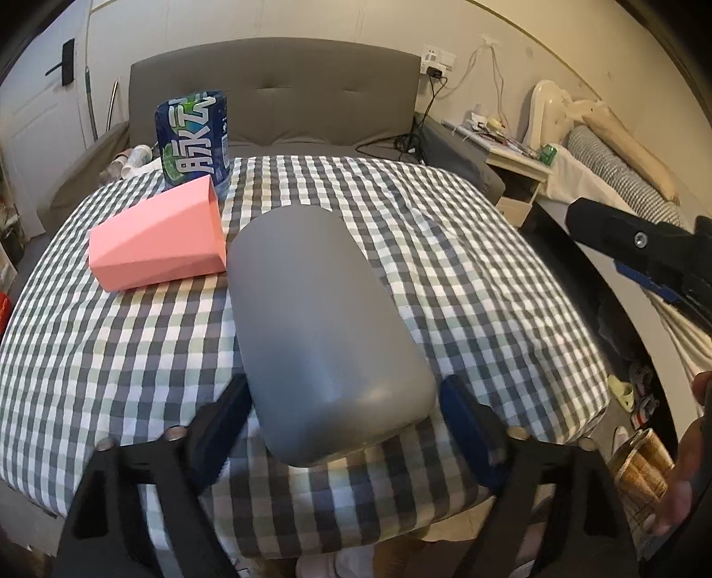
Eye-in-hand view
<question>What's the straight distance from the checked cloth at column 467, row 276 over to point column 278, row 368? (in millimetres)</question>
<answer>183mm</answer>
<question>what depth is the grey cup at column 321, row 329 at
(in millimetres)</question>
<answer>86mm</answer>
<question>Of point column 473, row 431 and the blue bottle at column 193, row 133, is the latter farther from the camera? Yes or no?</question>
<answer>yes</answer>
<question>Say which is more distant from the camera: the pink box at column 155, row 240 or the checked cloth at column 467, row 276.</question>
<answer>the checked cloth</answer>
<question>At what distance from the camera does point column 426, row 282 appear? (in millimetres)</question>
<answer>204mm</answer>
